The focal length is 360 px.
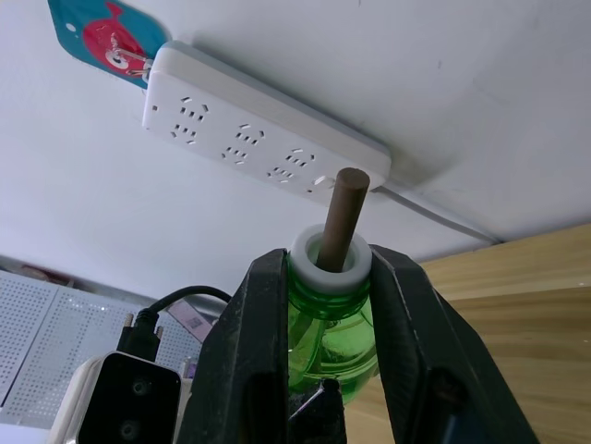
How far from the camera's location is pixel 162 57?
0.212 m

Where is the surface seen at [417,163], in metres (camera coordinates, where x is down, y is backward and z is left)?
(-0.050, -0.296, -0.101)

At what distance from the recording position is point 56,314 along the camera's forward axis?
3.376ft

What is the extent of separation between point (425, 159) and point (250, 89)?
15.0 centimetres

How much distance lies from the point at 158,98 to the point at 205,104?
32 millimetres

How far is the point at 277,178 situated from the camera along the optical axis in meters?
0.304

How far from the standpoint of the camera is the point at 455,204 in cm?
34.3

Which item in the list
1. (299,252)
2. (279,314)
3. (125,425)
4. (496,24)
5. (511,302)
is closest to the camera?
(279,314)

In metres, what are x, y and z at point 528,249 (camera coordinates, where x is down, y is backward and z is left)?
(0.023, -0.326, -0.213)

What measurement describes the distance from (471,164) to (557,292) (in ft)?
0.412

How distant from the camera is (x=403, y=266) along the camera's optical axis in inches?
3.20

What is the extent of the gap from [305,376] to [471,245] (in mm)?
362

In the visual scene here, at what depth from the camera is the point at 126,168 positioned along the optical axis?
0.383 meters

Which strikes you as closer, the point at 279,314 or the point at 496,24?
the point at 279,314

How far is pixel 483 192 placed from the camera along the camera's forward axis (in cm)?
31.9

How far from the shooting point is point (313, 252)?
0.321ft

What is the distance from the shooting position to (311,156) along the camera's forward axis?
26.6cm

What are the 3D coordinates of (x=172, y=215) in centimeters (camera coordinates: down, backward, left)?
(-1.2, -48.6, 16.6)

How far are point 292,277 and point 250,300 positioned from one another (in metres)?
0.021

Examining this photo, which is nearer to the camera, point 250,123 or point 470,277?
point 250,123

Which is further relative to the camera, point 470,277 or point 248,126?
point 470,277

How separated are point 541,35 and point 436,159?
0.114 m

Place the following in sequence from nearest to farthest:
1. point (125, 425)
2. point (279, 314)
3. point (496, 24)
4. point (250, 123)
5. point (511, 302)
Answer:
point (279, 314) → point (125, 425) → point (496, 24) → point (250, 123) → point (511, 302)
